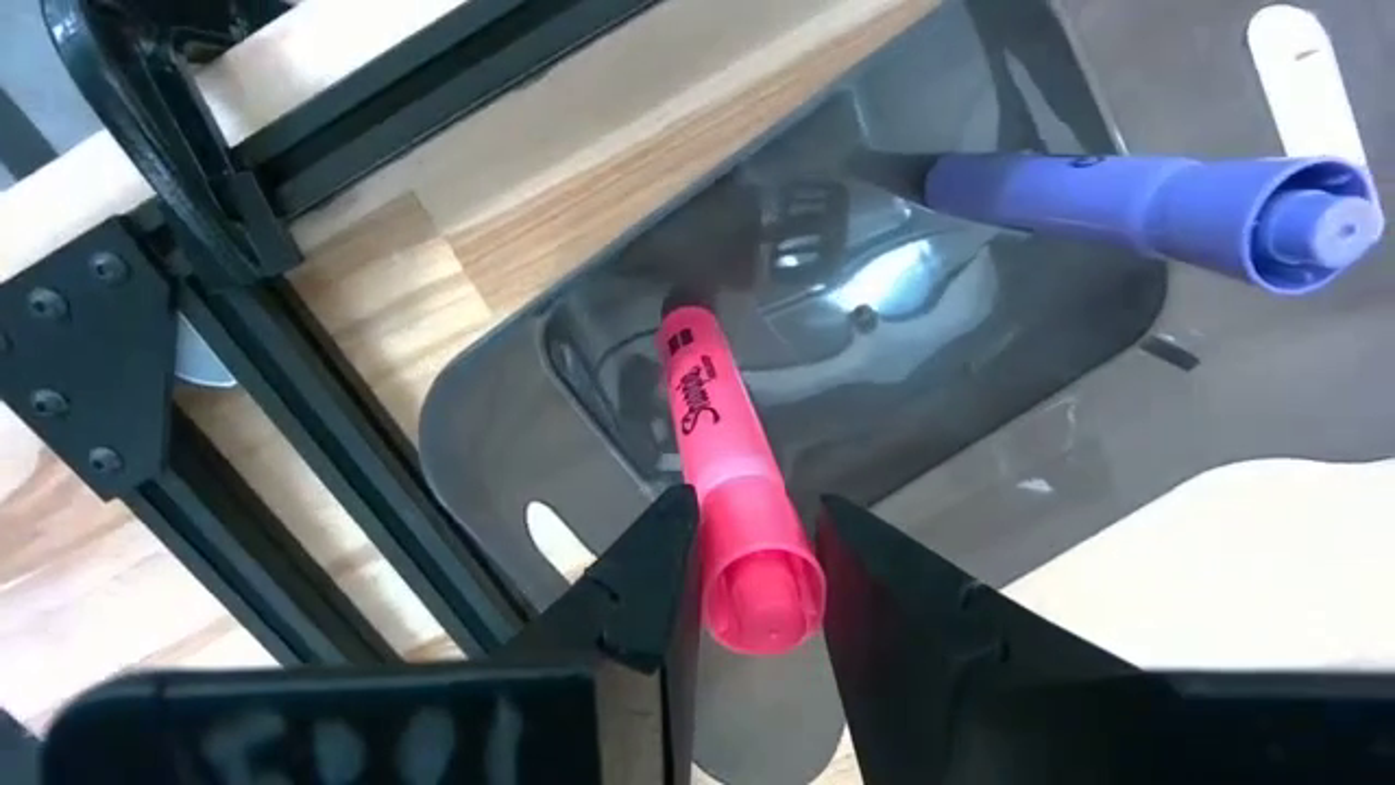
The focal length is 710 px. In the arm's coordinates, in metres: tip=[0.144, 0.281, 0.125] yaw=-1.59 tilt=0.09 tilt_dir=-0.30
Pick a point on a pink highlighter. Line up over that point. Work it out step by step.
Pink highlighter: pixel (763, 574)
Where the gripper would land: (769, 522)
Offset right in the picture ≈ -0.002 m
Offset up in the picture ≈ -0.002 m
Picture right, in the arm's axes = (cos(yaw), sin(yaw)) = (cos(-1.59), sin(-1.59)) = (-0.019, -1.000)
Picture up, in the arm's axes = (-sin(yaw), cos(yaw)) = (1.000, -0.019)
Move = offset right × picture right + offset up × picture up = -0.002 × (-0.019, -1.000) + (-0.002) × (1.000, -0.019) = (-0.002, 0.002) m
Goal = tip + move = (0.144, 0.281) + (-0.002, 0.002) = (0.142, 0.283) m
Length of the move = √((-0.002)² + 0.002²) = 0.003 m
Already lined up (within 0.02 m)? 0.003 < 0.02, so yes
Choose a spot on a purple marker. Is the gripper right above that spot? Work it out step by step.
Purple marker: pixel (1267, 219)
Where the gripper would land: (769, 522)
Offset right in the picture ≈ 0.068 m
Offset up in the picture ≈ 0.045 m
Picture right, in the arm's axes = (cos(yaw), sin(yaw)) = (cos(-1.59), sin(-1.59)) = (-0.019, -1.000)
Picture up, in the arm's axes = (-sin(yaw), cos(yaw)) = (1.000, -0.019)
Move = offset right × picture right + offset up × picture up = 0.068 × (-0.019, -1.000) + 0.045 × (1.000, -0.019) = (0.044, -0.069) m
Goal = tip + move = (0.144, 0.281) + (0.044, -0.069) = (0.188, 0.212) m
Length of the move = √(0.044² + (-0.069)²) = 0.082 m
Lined up (within 0.02 m)? 0.082 ≥ 0.02, so no
